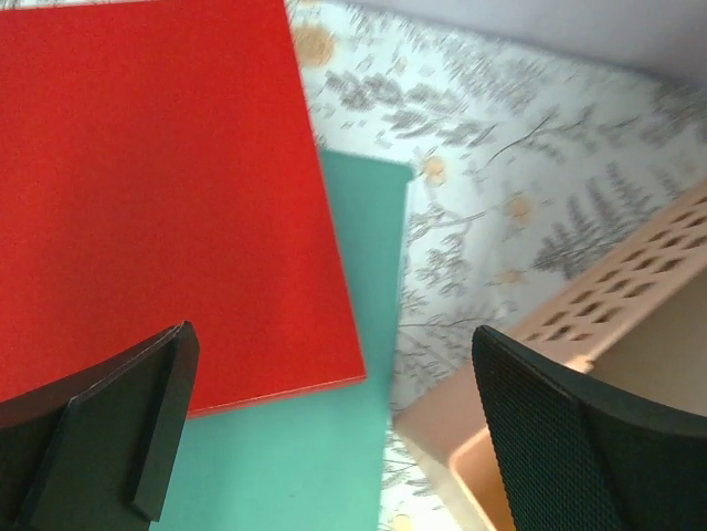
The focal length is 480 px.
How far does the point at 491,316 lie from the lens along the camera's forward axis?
0.912ft

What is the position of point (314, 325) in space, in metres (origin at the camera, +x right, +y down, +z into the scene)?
(-0.020, 0.030, 0.238)

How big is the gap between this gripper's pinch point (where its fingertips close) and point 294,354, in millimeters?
90

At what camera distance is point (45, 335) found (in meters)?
0.223

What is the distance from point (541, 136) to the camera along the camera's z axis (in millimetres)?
302

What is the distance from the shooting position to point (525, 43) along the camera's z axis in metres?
0.311

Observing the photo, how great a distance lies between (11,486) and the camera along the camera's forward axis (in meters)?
0.063

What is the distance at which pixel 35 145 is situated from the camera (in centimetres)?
24.3

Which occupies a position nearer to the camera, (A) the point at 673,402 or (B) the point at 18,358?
(B) the point at 18,358

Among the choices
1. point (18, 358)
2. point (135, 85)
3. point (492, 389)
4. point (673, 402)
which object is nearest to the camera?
point (492, 389)

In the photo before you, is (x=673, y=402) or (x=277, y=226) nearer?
(x=277, y=226)

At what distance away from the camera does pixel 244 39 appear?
0.883 ft

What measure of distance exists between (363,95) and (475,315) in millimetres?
146

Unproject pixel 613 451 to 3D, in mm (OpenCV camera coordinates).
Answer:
(40, 29, 73)

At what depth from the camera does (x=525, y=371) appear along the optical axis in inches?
4.24

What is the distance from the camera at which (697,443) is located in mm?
56

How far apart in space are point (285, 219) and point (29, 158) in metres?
0.137

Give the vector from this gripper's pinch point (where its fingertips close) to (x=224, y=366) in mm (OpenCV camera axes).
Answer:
(-56, 29, 79)

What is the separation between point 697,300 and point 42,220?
37.5 centimetres

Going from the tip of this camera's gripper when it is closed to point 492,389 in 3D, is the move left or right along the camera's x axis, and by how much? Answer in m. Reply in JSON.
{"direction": "right", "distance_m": 0.044}

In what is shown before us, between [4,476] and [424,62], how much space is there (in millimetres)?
295

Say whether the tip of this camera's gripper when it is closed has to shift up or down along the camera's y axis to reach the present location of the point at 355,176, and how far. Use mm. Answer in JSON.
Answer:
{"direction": "up", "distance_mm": 72}

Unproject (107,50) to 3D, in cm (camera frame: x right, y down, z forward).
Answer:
(-13.7, -11.9, 25.8)

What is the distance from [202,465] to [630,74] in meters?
0.356

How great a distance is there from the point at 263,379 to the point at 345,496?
0.259 feet

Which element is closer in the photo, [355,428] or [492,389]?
[492,389]

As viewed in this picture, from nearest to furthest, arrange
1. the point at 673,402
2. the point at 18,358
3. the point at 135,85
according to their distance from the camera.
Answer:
the point at 18,358, the point at 135,85, the point at 673,402
